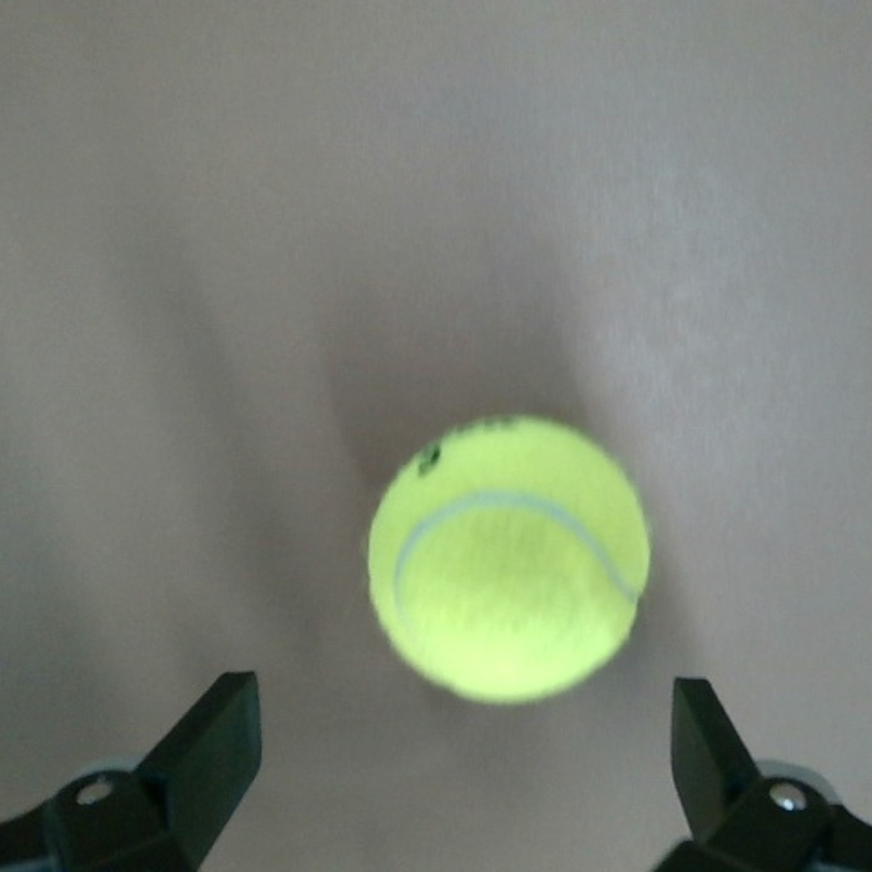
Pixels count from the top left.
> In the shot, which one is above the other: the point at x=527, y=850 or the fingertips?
the fingertips
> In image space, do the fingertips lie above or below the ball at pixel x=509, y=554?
below
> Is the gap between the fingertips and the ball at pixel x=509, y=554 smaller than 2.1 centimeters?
no
